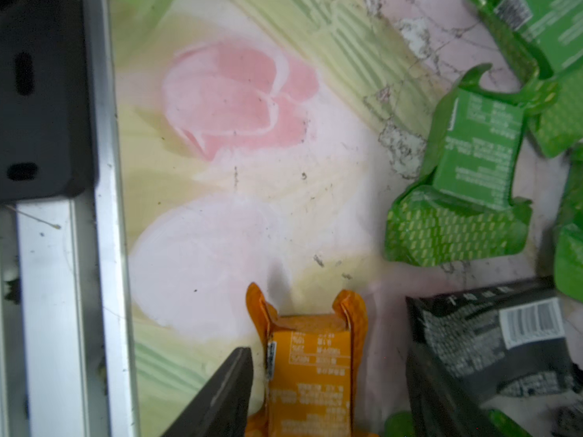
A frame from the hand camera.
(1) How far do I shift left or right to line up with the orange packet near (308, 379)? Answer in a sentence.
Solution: The left-right offset of the orange packet near (308, 379) with respect to the end effector is 0.3 inches to the left.
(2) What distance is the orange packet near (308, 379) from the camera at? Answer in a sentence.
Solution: From the lens, the orange packet near (308, 379) is about 3.8 inches away.
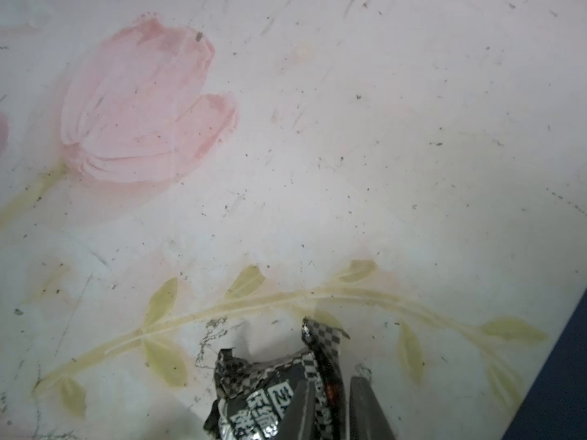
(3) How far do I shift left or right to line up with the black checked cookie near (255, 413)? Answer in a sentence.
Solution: The left-right offset of the black checked cookie near (255, 413) with respect to the end effector is 1.2 inches to the left.
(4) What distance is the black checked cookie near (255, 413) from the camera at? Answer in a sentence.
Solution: From the lens, the black checked cookie near (255, 413) is about 4.3 inches away.
